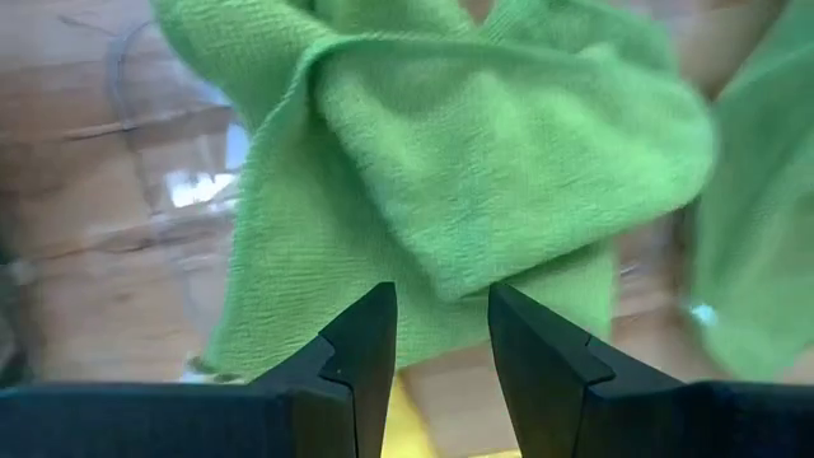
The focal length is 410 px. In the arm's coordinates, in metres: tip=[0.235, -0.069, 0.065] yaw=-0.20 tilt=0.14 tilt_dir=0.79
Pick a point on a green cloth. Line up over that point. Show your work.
Green cloth: at (467, 145)
Spot straight below the gripper: (440, 285)
Error right in the picture ≈ 0.009 m
Error up in the picture ≈ 0.041 m
Picture right, in the arm's axes = (cos(yaw), sin(yaw)) = (cos(-0.20), sin(-0.20)) = (0.980, -0.199)
Picture up, in the arm's axes = (-sin(yaw), cos(yaw)) = (0.199, 0.980)
Move = error right × picture right + error up × picture up = 0.009 × (0.980, -0.199) + 0.041 × (0.199, 0.980) = (0.017, 0.038) m
Goal = tip + move = (0.235, -0.069) + (0.017, 0.038) = (0.252, -0.031) m
Distance to move = √(0.017² + 0.038²) = 0.042 m
Lined up to begin with (within 0.02 m)? 0.042 ≥ 0.02, so no
